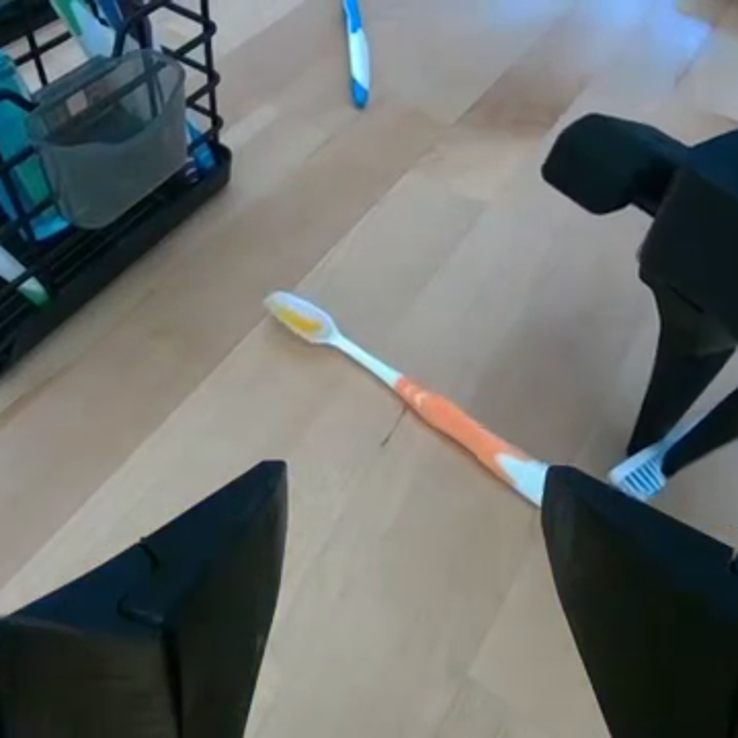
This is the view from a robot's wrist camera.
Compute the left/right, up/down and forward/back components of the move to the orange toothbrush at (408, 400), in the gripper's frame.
right 1.2 centimetres, down 4.7 centimetres, forward 15.6 centimetres

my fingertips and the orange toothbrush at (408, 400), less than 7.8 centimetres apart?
nope

